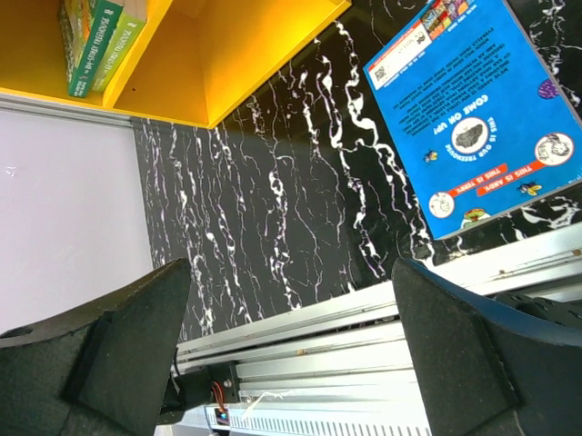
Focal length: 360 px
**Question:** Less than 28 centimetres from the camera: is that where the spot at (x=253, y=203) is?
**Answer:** No.

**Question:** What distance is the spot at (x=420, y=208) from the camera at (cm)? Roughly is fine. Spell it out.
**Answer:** Thirty-five centimetres.

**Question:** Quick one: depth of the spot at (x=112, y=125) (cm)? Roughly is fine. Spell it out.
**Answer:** One hundred six centimetres.

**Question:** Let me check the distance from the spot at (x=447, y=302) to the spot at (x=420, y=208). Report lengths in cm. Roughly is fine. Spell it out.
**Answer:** Twenty-seven centimetres.

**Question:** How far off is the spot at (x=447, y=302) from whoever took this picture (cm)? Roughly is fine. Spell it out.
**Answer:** Ten centimetres.

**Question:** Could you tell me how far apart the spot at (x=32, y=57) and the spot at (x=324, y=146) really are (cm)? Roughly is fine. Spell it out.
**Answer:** Forty-two centimetres.

